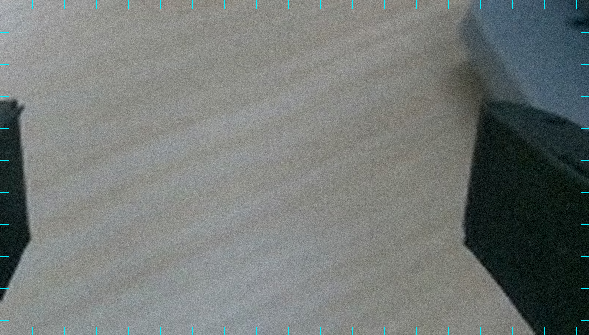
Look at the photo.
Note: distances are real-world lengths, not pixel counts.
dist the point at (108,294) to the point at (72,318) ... 1.0 centimeters
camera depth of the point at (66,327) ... 15.8 centimeters
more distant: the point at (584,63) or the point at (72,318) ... the point at (584,63)
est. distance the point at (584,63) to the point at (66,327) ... 16.2 centimeters
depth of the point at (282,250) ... 18.0 centimeters
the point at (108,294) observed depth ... 16.5 centimeters
